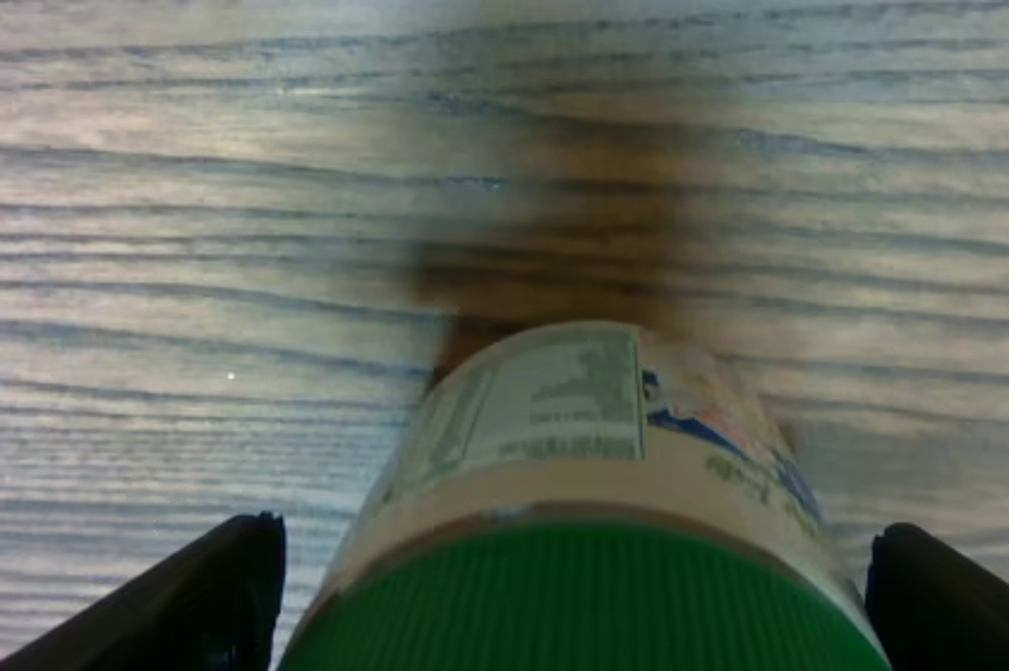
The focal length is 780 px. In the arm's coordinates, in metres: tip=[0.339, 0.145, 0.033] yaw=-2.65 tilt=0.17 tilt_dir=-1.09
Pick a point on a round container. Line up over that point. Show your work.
Round container: pixel (583, 564)
Going straight down, the gripper lands at: (580, 418)
Gap right in the image ≈ 0.000 m
Gap up in the image ≈ 0.016 m (as if seen from straight overhead; perspective puts the point's pixel below the landing spot)
Image right, in the arm's axes = (cos(yaw), sin(yaw)) = (cos(-2.65), sin(-2.65)) = (-0.882, -0.472)
Image up, in the arm's axes = (-sin(yaw), cos(yaw)) = (0.472, -0.882)
Move = gap right × image right + gap up × image up = 0.000 × (-0.882, -0.472) + 0.016 × (0.472, -0.882) = (0.008, -0.014) m
Goal = tip + move = (0.339, 0.145) + (0.008, -0.014) = (0.347, 0.131) m
Length of the move = √(0.008² + (-0.014)²) = 0.016 m
Lined up before the move (within 0.02 m)? 0.016 < 0.02, so yes
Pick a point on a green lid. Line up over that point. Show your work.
Green lid: pixel (542, 614)
Going straight down, the gripper lands at: (580, 418)
Gap right in the image ≈ -0.004 m
Gap up in the image ≈ 0.014 m (as if seen from straight overhead; perspective puts the point's pixel below the landing spot)
Image right, in the arm's axes = (cos(yaw), sin(yaw)) = (cos(-2.65), sin(-2.65)) = (-0.882, -0.472)
Image up, in the arm's axes = (-sin(yaw), cos(yaw)) = (0.472, -0.882)
Move = gap right × image right + gap up × image up = -0.004 × (-0.882, -0.472) + 0.014 × (0.472, -0.882) = (0.010, -0.010) m
Goal = tip + move = (0.339, 0.145) + (0.010, -0.010) = (0.349, 0.135) m
Length of the move = √(0.010² + (-0.010)²) = 0.014 m
Lined up before the move (within 0.02 m)? 0.014 < 0.02, so yes
